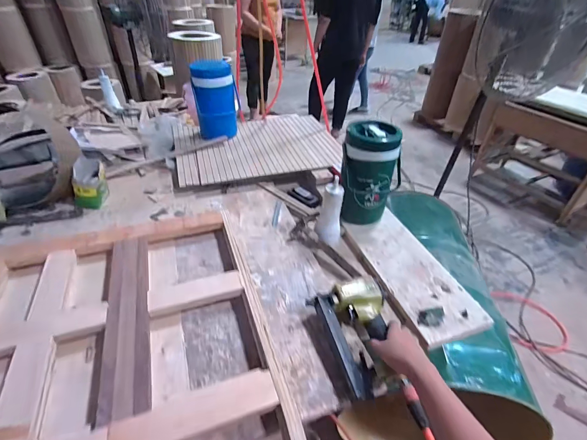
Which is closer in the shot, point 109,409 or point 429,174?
point 109,409

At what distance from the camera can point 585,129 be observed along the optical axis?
2025 millimetres

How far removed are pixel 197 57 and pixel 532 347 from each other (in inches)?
94.69

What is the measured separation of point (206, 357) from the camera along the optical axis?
577 mm

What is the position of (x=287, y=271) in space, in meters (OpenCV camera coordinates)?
(-0.013, 0.120, 0.744)

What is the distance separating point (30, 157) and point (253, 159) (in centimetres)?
63.7

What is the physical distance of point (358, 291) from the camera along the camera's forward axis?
0.657m

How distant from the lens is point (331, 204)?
0.756 m

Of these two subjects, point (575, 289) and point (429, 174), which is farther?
point (429, 174)

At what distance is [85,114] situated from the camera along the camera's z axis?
154.7cm

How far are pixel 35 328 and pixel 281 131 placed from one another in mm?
975

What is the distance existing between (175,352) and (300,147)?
2.594 feet

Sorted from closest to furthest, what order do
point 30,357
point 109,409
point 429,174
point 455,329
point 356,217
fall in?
point 109,409, point 30,357, point 455,329, point 356,217, point 429,174

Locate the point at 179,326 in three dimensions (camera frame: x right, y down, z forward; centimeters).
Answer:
(-21.9, 20.4, 62.1)

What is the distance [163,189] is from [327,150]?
1.845 feet

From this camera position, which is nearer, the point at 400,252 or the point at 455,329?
the point at 455,329

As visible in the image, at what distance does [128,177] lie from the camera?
1.036 m

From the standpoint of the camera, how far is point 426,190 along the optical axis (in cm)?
249.4

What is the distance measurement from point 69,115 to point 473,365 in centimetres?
188.1

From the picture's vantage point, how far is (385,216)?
3.005 feet

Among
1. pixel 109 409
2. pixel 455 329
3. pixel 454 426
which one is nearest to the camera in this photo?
pixel 454 426

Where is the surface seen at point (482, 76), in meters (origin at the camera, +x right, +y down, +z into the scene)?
(0.926, -0.704, 1.577)

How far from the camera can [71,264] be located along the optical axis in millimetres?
693
